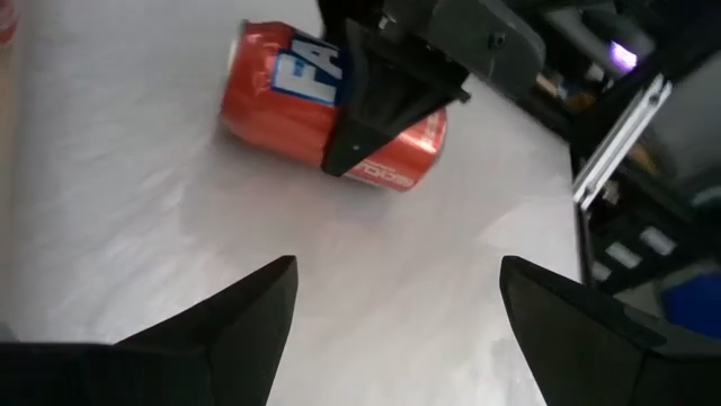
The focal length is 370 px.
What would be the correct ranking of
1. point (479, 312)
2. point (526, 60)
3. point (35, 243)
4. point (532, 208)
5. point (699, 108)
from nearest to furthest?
point (526, 60)
point (35, 243)
point (479, 312)
point (532, 208)
point (699, 108)

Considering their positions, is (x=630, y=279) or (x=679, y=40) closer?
(x=679, y=40)

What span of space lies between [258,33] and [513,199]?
9.71 inches

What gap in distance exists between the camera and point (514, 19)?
11.0 centimetres

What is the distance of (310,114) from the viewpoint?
172 mm

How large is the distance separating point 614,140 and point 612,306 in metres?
0.39

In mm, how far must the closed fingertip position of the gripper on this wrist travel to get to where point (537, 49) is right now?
80

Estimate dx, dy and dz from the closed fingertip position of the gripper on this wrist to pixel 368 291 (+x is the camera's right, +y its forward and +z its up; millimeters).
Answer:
(-7, 87, -26)

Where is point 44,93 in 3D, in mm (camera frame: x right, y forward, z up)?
(-152, 172, 54)

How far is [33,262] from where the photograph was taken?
134 millimetres

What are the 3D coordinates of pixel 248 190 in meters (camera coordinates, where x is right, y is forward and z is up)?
(-0.062, 0.196, 0.009)

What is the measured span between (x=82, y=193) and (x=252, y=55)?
0.09 meters

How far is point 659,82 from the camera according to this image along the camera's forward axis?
37.5cm

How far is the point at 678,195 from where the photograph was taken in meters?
0.49

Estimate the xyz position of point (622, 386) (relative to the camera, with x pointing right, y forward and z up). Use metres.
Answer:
(0.045, 0.062, -0.031)

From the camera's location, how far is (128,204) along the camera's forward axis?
0.16 m

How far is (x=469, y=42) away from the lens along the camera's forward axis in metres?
0.11

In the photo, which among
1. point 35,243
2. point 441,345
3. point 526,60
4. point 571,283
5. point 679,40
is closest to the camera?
point 571,283

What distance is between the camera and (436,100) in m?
0.16

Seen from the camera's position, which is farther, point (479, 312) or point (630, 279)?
point (630, 279)

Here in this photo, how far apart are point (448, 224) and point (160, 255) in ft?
0.59

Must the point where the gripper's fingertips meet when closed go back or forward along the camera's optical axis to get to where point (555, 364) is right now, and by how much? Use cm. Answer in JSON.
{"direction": "back", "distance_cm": 3.0}

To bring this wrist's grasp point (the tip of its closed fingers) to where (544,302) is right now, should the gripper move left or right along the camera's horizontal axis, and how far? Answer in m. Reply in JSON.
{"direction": "right", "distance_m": 0.031}

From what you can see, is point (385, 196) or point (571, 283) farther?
point (385, 196)

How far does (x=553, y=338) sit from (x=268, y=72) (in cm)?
14.8

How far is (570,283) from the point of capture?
83 mm

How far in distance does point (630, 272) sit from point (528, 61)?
534 millimetres
